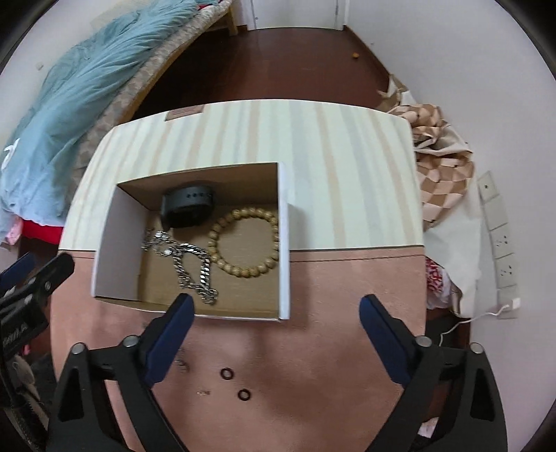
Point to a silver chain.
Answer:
(195, 268)

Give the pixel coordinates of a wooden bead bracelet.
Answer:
(243, 243)

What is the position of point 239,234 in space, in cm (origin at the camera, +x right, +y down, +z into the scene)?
(-3.9, -0.3, 22.1)

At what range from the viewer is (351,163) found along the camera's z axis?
9.53 inches

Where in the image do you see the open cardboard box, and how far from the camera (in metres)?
(285, 243), 0.142 metres

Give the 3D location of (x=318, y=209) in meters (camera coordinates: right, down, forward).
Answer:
(0.045, -0.029, 0.226)

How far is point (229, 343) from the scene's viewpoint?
0.619ft

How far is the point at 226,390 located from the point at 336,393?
112 mm

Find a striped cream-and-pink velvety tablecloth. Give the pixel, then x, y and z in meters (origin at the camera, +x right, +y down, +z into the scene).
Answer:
(348, 156), at (0.090, -0.100, 0.245)

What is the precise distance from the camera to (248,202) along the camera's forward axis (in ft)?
0.731

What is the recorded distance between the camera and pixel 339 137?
256mm

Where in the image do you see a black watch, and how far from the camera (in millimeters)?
[188,205], 176 millimeters

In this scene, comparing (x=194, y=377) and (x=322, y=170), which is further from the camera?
(x=322, y=170)

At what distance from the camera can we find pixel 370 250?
209mm

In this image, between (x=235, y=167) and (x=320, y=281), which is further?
(x=320, y=281)

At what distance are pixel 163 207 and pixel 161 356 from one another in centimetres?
15.3

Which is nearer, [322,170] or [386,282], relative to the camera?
[386,282]

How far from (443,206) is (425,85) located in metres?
0.651

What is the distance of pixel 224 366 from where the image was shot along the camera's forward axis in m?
0.181

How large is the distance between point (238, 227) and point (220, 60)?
1601 millimetres

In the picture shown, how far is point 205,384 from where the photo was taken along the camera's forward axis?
0.574 feet

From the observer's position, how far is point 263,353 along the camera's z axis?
0.184m
